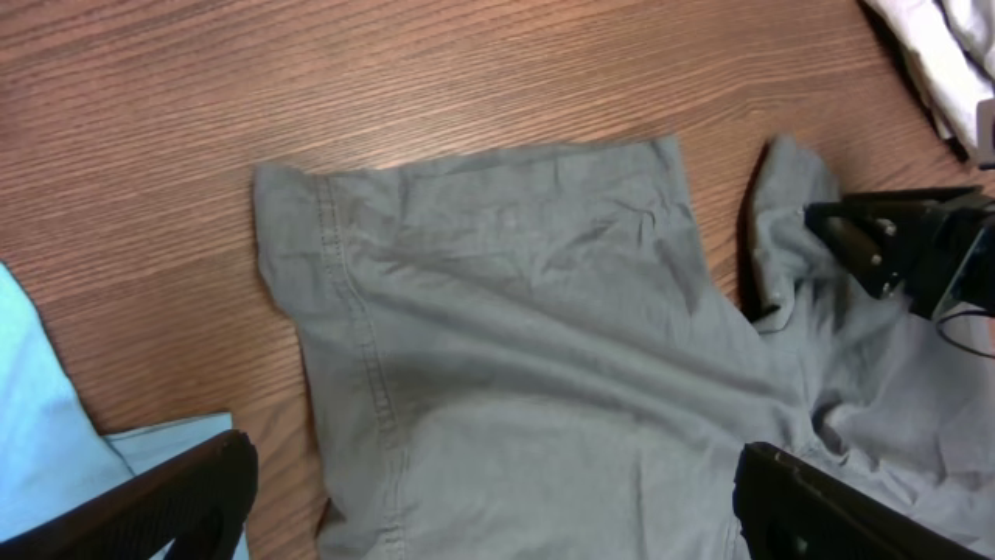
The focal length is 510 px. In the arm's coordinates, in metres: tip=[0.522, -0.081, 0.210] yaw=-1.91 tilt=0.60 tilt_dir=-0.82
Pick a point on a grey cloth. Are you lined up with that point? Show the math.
Grey cloth: at (548, 381)
Where the gripper would land if it went straight down: (388, 360)
Offset right in the picture ~ 0.103 m
Offset up in the picture ~ -0.015 m
Picture right, in the arm's axes = (cos(yaw), sin(yaw)) = (cos(-1.91), sin(-1.91)) = (-0.333, -0.943)
Picture up, in the arm's axes = (-sin(yaw), cos(yaw)) = (0.943, -0.333)
Move = offset right * picture right + offset up * picture up = 0.103 * (-0.333, -0.943) + (-0.015) * (0.943, -0.333) = (-0.048, -0.092) m
Target = tip + move = (0.522, -0.081) + (-0.048, -0.092) = (0.474, -0.173) m
Distance to move = sqrt((-0.048)**2 + (-0.092)**2) = 0.104 m
Lined up (within 0.02 m)? 0.104 >= 0.02, so no
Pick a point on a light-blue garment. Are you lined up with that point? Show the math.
Light-blue garment: at (50, 441)
Where the gripper would land if it went straight down: (388, 360)
Offset right in the picture ~ -0.162 m
Offset up in the picture ~ -0.036 m
Picture right, in the arm's axes = (cos(yaw), sin(yaw)) = (cos(-1.91), sin(-1.91)) = (-0.333, -0.943)
Picture up, in the arm's axes = (-sin(yaw), cos(yaw)) = (0.943, -0.333)
Move = offset right * picture right + offset up * picture up = -0.162 * (-0.333, -0.943) + (-0.036) * (0.943, -0.333) = (0.020, 0.165) m
Target = tip + move = (0.522, -0.081) + (0.020, 0.165) = (0.542, 0.084) m
Distance to move = sqrt(0.020**2 + 0.165**2) = 0.166 m
Lined up (within 0.02 m)? 0.166 >= 0.02, so no
